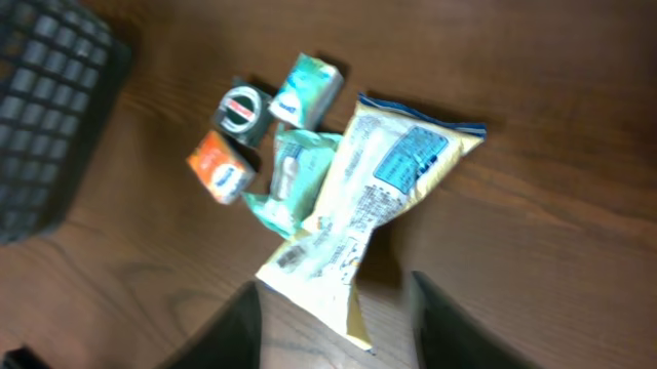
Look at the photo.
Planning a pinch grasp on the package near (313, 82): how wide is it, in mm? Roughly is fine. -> 51 millimeters
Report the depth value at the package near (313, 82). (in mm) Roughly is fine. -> It's 345 millimeters away.
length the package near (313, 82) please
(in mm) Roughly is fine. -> That's around 72 millimeters.
